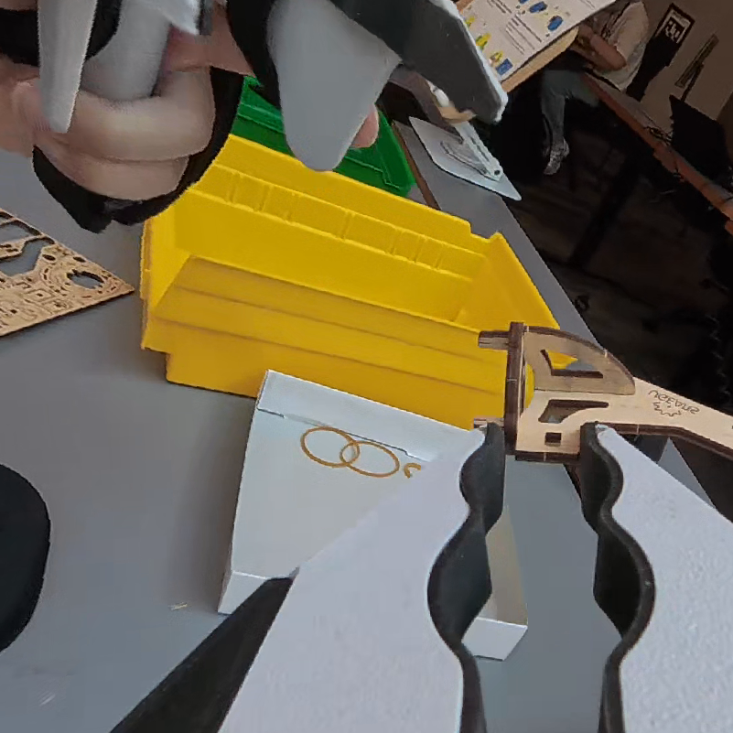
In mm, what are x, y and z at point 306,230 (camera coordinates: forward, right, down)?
(696, -40, -109)

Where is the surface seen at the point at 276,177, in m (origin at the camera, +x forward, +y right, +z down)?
(0.674, -0.060, -0.146)

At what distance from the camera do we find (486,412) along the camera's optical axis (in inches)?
23.38

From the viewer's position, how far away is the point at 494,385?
0.577m

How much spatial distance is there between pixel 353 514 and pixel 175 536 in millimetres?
111

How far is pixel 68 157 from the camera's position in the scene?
256mm

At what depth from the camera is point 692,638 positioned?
75 mm

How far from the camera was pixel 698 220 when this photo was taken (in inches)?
92.06

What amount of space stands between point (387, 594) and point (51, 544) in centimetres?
35.6

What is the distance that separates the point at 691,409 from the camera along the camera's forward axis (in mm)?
147

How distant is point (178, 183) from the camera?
0.897 ft

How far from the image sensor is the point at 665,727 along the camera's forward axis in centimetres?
6.4

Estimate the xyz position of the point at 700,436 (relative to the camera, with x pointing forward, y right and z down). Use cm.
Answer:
(14.1, 6.9, 1.4)

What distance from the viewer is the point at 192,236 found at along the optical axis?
0.685m
